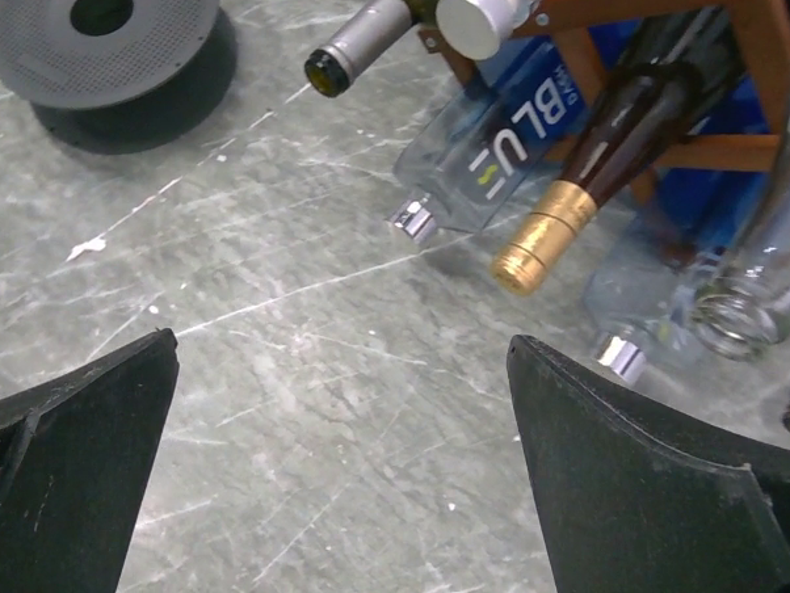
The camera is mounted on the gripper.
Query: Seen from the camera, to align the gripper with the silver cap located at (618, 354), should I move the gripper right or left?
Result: right
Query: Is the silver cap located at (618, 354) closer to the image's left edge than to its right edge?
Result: no
